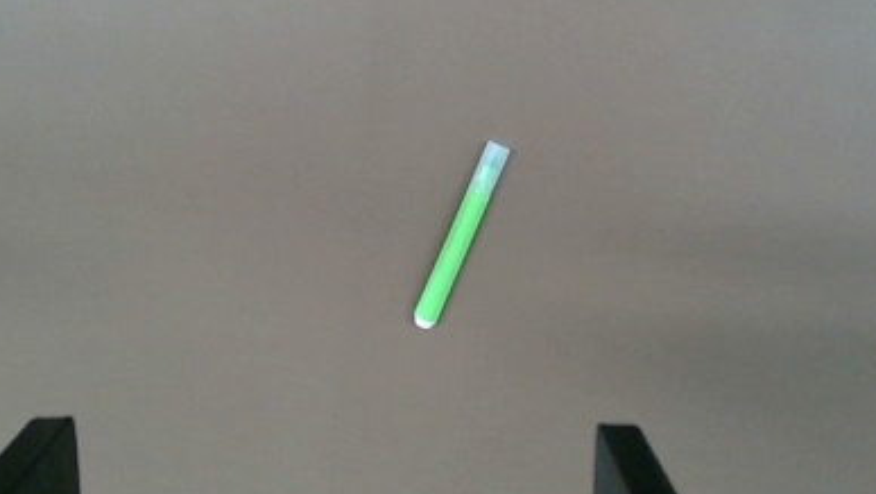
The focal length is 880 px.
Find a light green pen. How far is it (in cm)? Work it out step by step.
Location: (492, 164)
Edge pixels: (421, 328), (500, 144)
Size in pixels = sqrt((500 - 421)^2 + (328 - 144)^2) = 200 px
Real size: about 13.3 cm
Depth = focal length * real size / size in pixels = 880 * 13.3 / 200 = 58.5 cm
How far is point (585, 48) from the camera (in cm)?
56.4
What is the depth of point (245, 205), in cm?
59.0
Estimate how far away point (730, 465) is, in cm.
59.3
